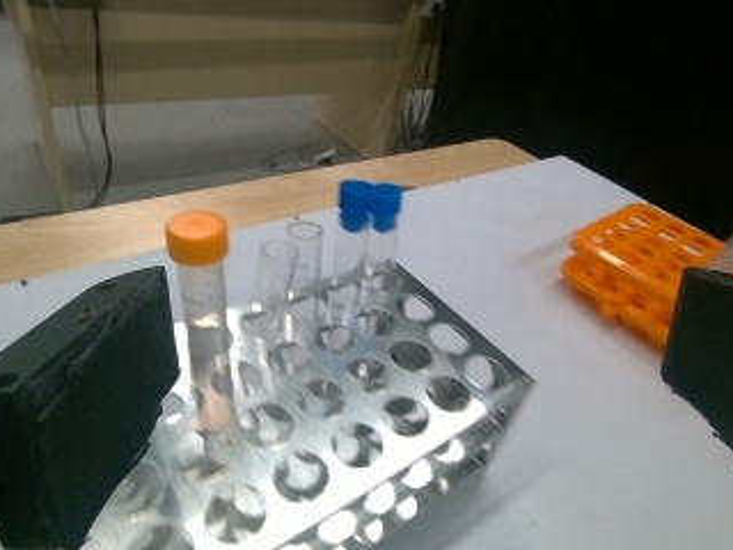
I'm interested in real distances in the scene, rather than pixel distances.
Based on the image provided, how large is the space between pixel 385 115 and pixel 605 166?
2.999 feet

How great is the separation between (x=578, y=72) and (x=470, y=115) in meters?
0.33

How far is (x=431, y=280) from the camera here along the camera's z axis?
1.265 feet

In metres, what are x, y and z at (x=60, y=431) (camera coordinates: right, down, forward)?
(-0.037, 0.019, 0.060)

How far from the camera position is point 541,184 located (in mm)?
561

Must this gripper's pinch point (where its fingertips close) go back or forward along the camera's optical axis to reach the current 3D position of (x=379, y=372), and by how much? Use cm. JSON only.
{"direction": "forward", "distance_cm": 9.5}

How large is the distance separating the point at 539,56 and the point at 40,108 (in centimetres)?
132.9

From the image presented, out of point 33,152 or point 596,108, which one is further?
point 33,152

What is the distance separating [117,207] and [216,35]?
1181 mm

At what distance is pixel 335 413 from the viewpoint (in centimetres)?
18.7

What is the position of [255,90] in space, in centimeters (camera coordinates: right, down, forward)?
(-35.3, -58.6, 157.7)

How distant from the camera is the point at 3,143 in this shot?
177.5cm

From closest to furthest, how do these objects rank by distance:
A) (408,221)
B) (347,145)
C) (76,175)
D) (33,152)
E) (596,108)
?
(408,221) → (596,108) → (76,175) → (33,152) → (347,145)

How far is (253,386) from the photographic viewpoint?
190 mm

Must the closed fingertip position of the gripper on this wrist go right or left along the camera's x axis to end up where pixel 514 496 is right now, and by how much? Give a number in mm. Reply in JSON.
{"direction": "right", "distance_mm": 66}

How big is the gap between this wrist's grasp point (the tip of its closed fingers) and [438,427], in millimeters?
99

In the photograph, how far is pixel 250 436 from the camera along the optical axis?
0.570 ft

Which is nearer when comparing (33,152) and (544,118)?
(544,118)

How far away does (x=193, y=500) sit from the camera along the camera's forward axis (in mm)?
153

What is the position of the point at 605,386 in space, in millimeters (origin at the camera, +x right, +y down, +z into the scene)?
(159, 74, 328)

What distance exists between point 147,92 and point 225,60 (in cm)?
24.4

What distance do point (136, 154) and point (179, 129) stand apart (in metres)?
0.28

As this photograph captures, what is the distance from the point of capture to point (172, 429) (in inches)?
6.73

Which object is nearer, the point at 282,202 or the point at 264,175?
the point at 282,202

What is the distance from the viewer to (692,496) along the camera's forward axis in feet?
0.89

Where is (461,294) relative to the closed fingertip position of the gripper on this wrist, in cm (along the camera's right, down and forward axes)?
(6.2, 1.3, 26.7)

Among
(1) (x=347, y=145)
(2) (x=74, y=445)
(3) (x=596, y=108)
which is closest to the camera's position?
(2) (x=74, y=445)
